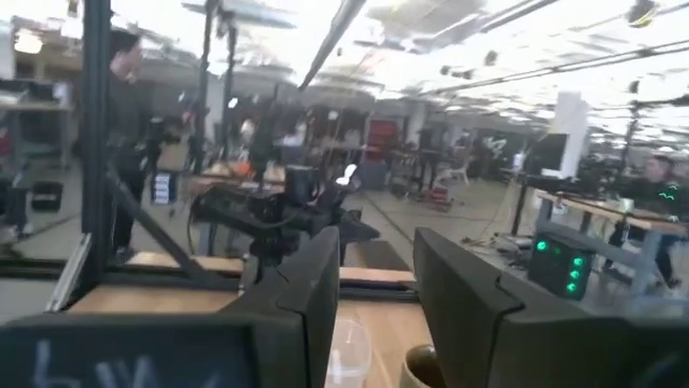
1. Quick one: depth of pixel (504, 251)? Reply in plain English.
It's about 4.23 m away.
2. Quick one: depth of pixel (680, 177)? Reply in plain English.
It's about 3.48 m away.
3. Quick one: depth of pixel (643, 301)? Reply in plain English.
It's about 3.00 m away.
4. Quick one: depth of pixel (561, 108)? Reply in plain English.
It's about 4.15 m away.
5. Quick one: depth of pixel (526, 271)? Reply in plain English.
It's about 3.75 m away.
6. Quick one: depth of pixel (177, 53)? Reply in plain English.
It's about 3.12 m away.
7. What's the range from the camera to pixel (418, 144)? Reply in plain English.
Its depth is about 4.66 m.
